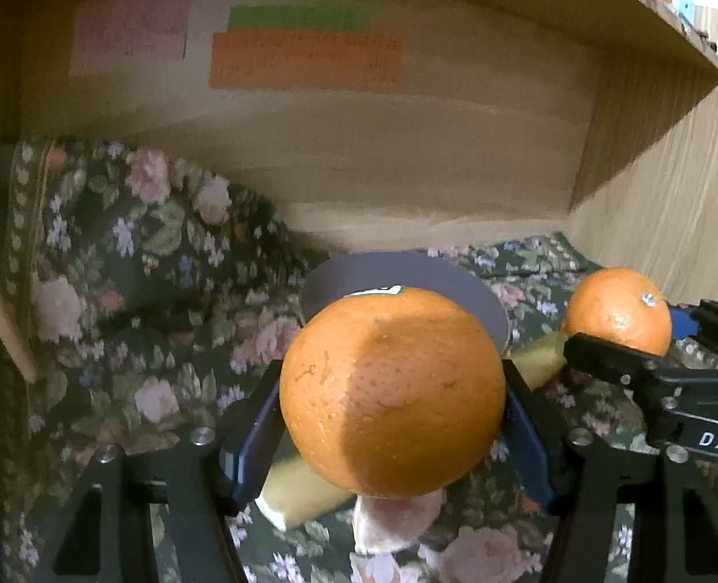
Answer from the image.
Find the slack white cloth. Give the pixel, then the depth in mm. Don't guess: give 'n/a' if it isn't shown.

n/a

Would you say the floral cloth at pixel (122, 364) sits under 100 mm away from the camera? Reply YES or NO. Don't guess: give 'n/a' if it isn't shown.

NO

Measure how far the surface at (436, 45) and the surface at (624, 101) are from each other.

Roughly 297 mm

